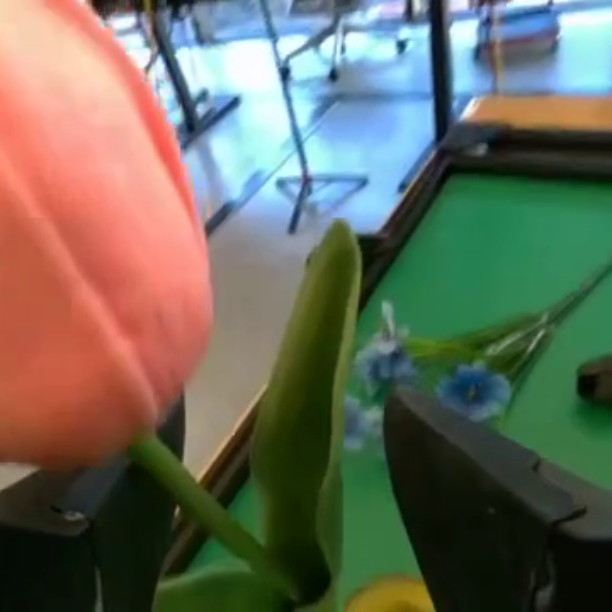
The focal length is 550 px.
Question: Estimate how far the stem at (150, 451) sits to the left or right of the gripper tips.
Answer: 22 mm left

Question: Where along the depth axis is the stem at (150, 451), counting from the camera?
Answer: approx. 74 mm

